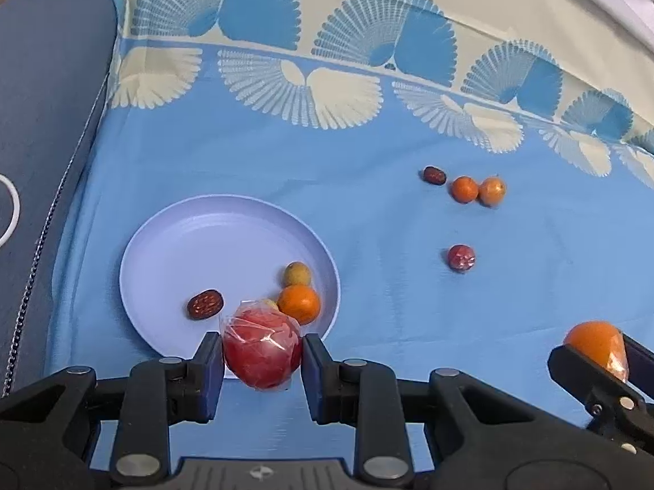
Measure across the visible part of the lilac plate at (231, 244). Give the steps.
Actual size ~ 20.1 cm
Opposite edges: (120, 288), (330, 255)
Size in pixels = sqrt((330 - 120)**2 + (288 - 255)**2) = 213 px
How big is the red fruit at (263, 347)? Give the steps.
Actual size ~ 2.8 cm
Opposite edges: (228, 323), (295, 368)
Size in pixels = sqrt((295 - 228)**2 + (368 - 323)**2) = 81 px
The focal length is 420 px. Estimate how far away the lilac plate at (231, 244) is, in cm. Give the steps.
Distance from the camera = focal length * actual size / size in pixels = 420 * 20.1 / 213 = 39.6 cm
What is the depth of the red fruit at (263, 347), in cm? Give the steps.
Distance from the camera = focal length * actual size / size in pixels = 420 * 2.8 / 81 = 14.5 cm
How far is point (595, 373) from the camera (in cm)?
13.1
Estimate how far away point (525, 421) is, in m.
0.07
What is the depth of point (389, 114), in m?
0.64
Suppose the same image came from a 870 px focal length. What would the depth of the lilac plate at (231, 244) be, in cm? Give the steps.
Distance from the camera = focal length * actual size / size in pixels = 870 * 20.1 / 213 = 82.1 cm
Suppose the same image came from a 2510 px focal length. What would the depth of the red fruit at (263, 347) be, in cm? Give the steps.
Distance from the camera = focal length * actual size / size in pixels = 2510 * 2.8 / 81 = 86.8 cm
